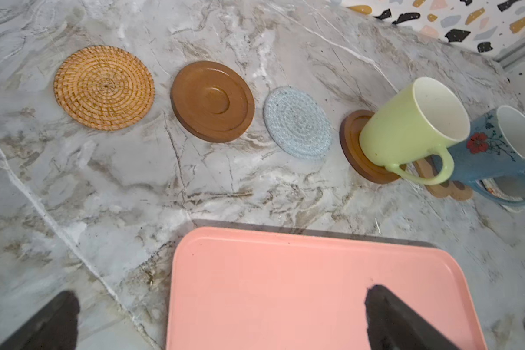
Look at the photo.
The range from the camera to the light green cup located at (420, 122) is 32.9 cm.
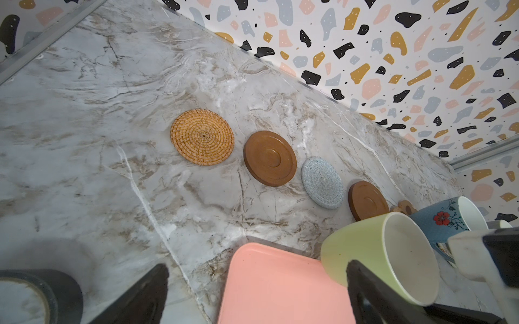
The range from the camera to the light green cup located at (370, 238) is 19.2 cm.
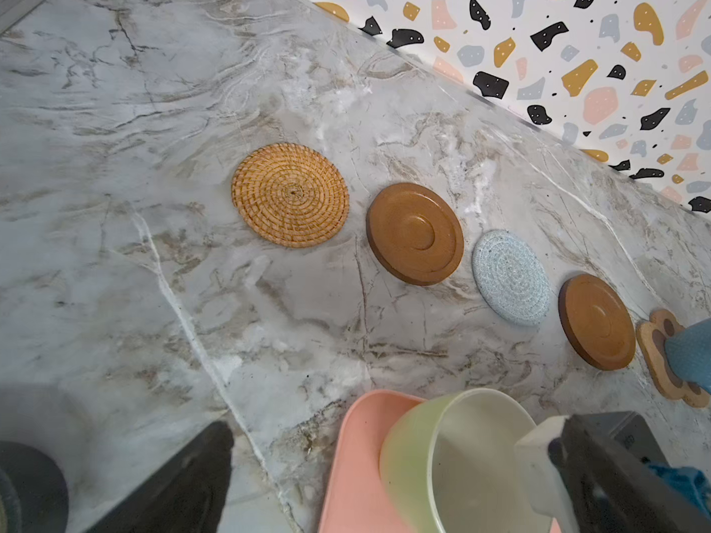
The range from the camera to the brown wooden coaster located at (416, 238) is 35.3 cm.
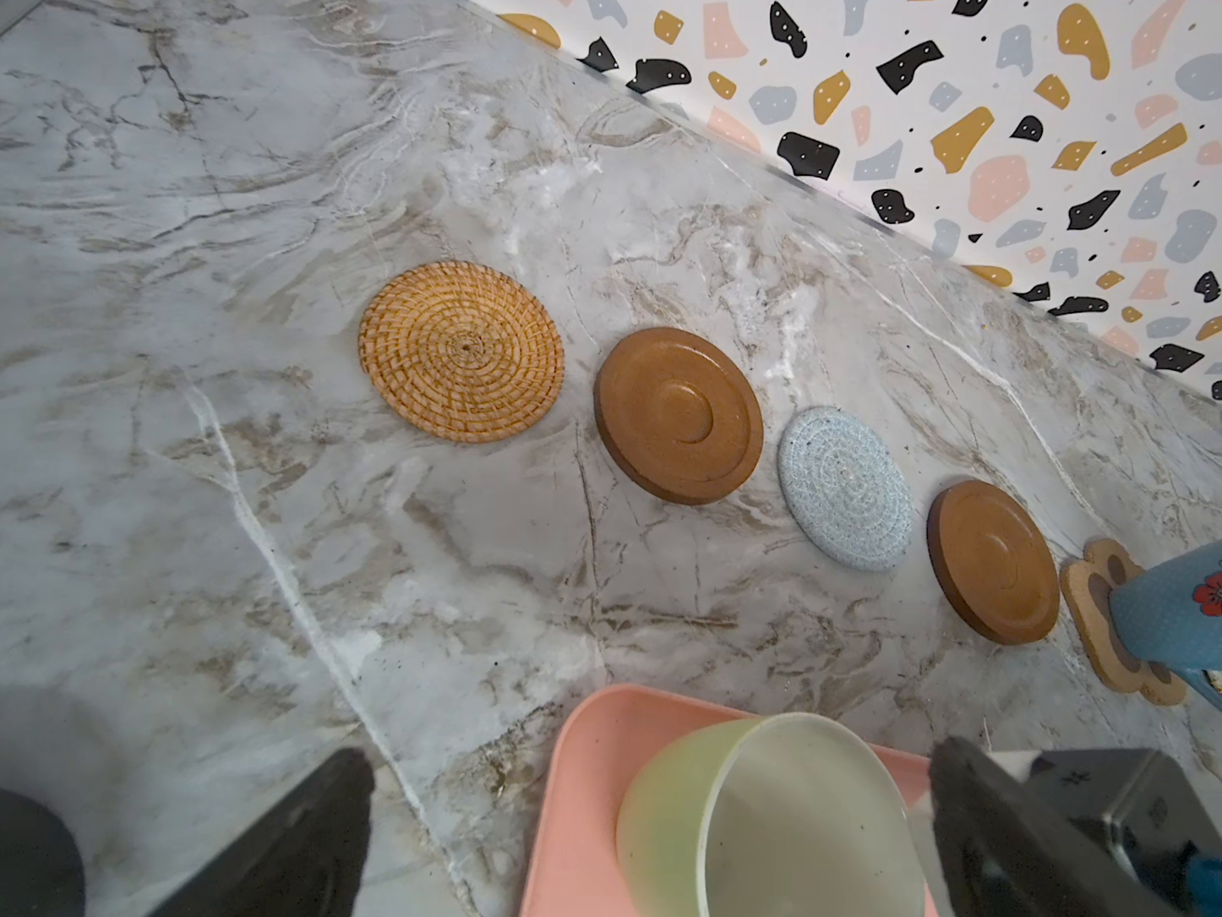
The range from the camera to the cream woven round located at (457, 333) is 31.2 cm.
